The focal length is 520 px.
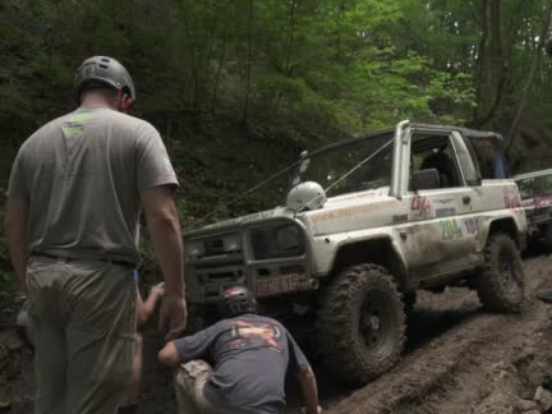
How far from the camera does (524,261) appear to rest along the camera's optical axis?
961 cm

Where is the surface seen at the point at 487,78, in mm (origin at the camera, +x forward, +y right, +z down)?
(15802, 6548, -3975)

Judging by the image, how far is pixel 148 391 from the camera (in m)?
4.42

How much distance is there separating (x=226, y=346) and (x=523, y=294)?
424cm

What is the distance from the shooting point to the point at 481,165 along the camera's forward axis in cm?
707

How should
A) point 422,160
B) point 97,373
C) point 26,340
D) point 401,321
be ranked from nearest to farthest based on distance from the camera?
point 97,373, point 26,340, point 401,321, point 422,160

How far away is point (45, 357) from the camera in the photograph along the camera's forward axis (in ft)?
7.39

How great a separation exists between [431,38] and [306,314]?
12017 mm

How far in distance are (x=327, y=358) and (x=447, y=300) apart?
3.75m

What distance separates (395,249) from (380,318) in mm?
603

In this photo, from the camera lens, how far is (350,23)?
28.6ft

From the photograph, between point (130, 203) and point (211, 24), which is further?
point (211, 24)

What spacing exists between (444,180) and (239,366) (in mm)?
3860

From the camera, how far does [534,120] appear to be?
22.3 meters

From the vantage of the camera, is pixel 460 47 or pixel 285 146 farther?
pixel 460 47

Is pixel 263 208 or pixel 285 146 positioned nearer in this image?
pixel 263 208

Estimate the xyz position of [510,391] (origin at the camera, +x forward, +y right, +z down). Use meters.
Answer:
(3.48, 1.59, 1.26)

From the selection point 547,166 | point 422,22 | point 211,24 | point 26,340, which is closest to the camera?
point 26,340

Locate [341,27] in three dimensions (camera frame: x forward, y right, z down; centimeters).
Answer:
(876, 112, -305)

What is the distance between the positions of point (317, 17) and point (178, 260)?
7.31m

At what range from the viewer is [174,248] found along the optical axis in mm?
2219

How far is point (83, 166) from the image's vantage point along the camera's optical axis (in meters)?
2.28

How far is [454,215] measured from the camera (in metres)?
5.25
